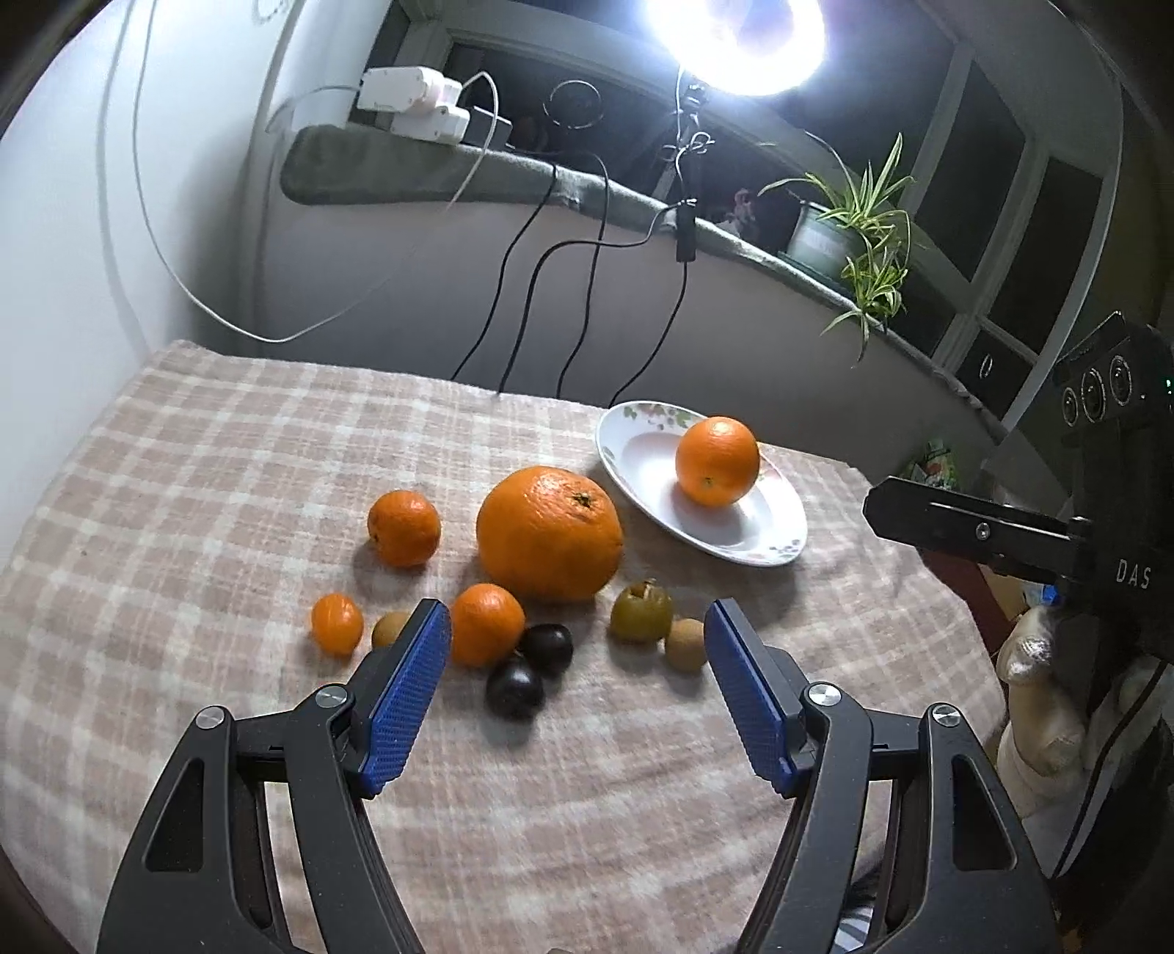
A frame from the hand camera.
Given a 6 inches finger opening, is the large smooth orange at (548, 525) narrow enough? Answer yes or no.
yes
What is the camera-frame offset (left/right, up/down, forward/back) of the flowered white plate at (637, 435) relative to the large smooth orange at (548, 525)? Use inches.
right: 2 inches / up: 2 inches / forward: 6 inches
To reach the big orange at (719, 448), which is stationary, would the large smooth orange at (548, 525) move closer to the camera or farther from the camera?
farther
